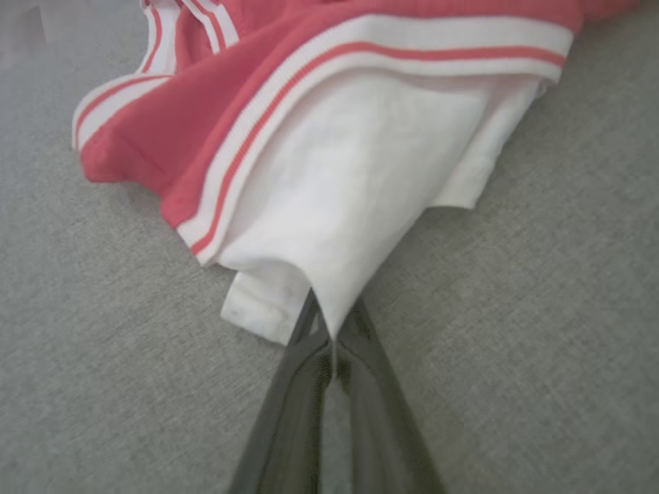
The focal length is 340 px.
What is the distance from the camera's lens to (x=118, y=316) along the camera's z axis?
0.110m

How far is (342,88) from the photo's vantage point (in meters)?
0.092

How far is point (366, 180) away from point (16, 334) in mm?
131

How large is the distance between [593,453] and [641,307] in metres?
0.044

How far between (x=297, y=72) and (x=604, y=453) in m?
0.130

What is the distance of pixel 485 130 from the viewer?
105mm

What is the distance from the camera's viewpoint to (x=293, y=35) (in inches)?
3.85

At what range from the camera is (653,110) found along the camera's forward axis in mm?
117

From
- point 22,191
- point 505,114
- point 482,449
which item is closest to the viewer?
point 482,449

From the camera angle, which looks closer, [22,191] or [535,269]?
[535,269]

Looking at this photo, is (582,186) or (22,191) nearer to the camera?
(582,186)

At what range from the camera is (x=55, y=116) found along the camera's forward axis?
176 millimetres

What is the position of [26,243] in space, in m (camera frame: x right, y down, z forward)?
(-0.122, -0.002, 0.132)

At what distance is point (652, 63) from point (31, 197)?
264 millimetres

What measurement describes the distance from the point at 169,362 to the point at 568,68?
17.9 centimetres

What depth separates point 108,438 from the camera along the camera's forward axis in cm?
9.3

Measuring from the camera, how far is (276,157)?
0.096 metres

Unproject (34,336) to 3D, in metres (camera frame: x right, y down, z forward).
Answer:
(-0.101, 0.031, 0.111)

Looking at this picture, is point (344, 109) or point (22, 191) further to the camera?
point (22, 191)

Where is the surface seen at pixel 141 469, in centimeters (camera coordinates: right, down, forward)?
(-5.2, 6.2, 8.8)

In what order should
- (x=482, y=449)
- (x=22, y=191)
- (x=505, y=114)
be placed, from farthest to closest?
(x=22, y=191) → (x=505, y=114) → (x=482, y=449)

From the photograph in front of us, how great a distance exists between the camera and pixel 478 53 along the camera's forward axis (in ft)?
0.323

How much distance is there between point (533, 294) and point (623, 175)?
0.179 ft
